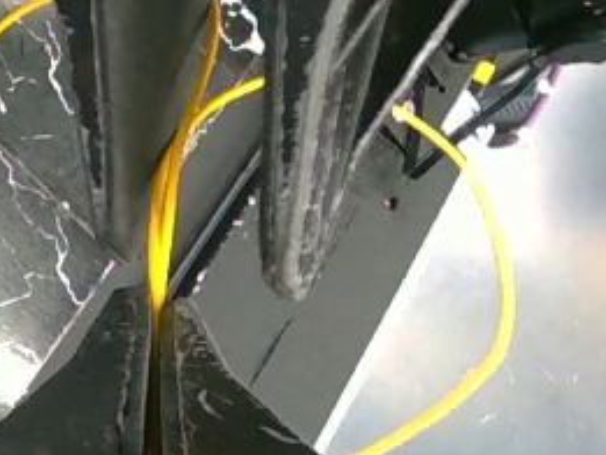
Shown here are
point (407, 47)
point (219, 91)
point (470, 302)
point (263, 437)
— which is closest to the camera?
point (263, 437)

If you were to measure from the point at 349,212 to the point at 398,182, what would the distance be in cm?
4.5

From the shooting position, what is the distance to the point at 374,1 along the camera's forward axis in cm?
14.2

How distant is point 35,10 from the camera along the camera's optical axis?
0.39m

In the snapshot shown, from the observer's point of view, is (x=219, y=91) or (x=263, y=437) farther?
(x=219, y=91)

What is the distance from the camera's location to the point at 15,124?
0.39m

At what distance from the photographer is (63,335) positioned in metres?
0.40

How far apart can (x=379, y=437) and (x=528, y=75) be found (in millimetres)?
225

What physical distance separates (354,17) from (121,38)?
3.6cm

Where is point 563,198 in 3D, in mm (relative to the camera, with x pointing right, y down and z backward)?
(182, -21, -673)

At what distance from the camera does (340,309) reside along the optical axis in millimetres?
517

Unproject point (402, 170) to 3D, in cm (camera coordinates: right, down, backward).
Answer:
(5.8, -3.4, -55.0)

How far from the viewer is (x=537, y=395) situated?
0.66m

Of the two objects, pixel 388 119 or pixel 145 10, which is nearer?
pixel 145 10

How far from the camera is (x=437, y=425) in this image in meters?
0.58

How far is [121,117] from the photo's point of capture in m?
0.14

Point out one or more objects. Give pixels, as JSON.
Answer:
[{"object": "yellow cable", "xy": [166, 212]}]

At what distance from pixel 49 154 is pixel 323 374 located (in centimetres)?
20.2
